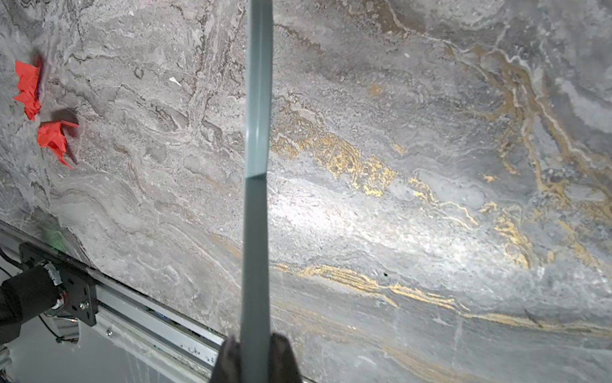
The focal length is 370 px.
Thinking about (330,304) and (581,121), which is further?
(330,304)

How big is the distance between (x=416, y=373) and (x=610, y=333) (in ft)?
0.384

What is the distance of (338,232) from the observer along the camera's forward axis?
293 millimetres

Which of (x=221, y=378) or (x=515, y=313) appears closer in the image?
(x=221, y=378)

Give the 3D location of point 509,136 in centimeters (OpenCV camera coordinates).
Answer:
(11.2, -3.1, 22.6)

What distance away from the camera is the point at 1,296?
17.76 inches

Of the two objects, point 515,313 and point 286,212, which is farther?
point 286,212

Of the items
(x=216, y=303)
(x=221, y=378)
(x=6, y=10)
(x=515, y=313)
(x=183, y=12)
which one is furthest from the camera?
(x=6, y=10)

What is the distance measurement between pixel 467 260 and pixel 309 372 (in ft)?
0.565

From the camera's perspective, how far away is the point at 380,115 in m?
0.253

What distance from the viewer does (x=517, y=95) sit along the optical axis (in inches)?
8.56

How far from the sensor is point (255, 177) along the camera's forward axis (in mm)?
123

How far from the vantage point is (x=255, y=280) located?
4.00 inches

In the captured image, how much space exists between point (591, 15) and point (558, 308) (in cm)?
15.0

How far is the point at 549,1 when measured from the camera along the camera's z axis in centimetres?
19.9

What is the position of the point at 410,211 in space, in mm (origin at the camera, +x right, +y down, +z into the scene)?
(67, 11, 263)

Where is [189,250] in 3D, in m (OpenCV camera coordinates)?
(-0.124, 0.056, 0.378)

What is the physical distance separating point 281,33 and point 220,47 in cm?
5.9

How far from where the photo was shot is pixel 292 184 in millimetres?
300

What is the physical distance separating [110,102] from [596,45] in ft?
1.314

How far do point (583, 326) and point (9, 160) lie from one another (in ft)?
2.288

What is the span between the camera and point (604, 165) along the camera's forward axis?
212 millimetres

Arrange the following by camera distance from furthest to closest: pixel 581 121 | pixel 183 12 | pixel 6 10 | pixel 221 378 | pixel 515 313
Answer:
pixel 6 10 → pixel 183 12 → pixel 515 313 → pixel 581 121 → pixel 221 378
